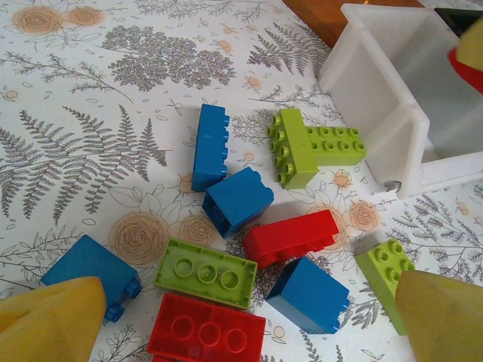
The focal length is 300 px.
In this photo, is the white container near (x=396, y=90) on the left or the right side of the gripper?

right

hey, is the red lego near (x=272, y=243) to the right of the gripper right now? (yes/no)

Yes.

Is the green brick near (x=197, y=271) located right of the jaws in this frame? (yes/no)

No.

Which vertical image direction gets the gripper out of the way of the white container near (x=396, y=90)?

down

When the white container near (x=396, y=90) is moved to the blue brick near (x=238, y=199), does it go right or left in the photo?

left

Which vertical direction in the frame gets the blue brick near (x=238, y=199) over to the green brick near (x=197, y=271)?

down

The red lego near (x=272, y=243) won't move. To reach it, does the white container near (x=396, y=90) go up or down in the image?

down

